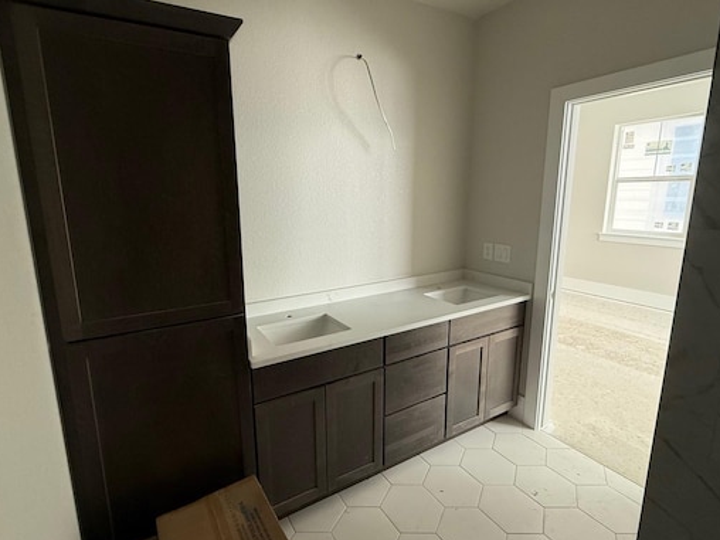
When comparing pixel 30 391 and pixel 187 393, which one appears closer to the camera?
pixel 30 391

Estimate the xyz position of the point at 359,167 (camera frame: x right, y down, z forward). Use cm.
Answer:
(-2, -61, 220)

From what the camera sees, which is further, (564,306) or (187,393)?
(564,306)

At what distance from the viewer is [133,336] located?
119cm

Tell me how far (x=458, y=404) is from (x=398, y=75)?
1.99 metres

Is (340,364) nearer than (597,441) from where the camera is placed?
Yes

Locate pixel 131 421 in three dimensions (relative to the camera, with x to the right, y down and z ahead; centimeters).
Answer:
(-79, 52, 124)

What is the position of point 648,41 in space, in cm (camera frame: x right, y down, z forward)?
(130, -104, 179)

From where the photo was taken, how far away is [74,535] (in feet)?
3.78

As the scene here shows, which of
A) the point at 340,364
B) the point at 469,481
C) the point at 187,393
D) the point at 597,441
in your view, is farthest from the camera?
the point at 597,441

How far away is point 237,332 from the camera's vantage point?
139 centimetres

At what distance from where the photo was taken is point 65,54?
97 cm

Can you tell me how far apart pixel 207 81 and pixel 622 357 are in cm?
386

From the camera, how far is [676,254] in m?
4.57

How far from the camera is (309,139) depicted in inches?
78.2

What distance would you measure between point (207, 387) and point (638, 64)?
2.38 meters

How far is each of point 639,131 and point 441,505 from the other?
16.6 ft

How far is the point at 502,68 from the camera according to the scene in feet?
7.86

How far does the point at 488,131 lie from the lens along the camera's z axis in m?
2.53

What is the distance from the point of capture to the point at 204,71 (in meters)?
1.17

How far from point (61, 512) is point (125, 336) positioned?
20.2 inches

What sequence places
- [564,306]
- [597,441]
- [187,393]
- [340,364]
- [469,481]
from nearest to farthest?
[187,393] → [340,364] → [469,481] → [597,441] → [564,306]

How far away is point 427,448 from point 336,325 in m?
0.90
